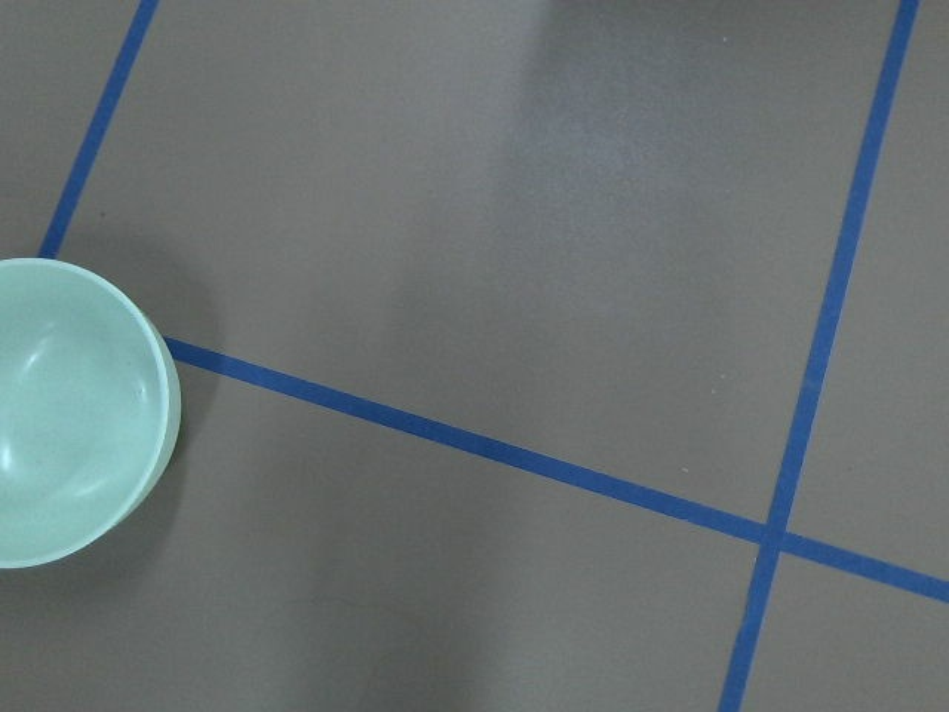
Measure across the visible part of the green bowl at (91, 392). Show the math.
Physical size: about 11.7 cm
Edge pixels: (90, 273), (90, 542)
Size in the image = 542 - 273 = 269 px
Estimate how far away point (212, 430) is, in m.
0.352
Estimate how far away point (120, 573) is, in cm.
34.5
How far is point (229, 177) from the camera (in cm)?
36.7
